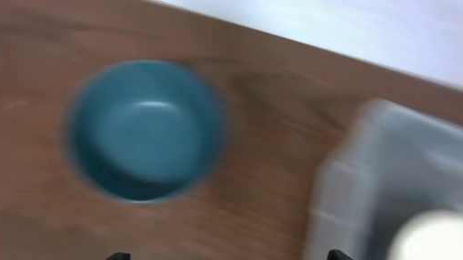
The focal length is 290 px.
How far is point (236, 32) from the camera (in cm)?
44.7
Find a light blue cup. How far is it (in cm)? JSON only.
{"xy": [145, 129], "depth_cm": 38.1}
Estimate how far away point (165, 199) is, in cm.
32.5
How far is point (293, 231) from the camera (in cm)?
36.5
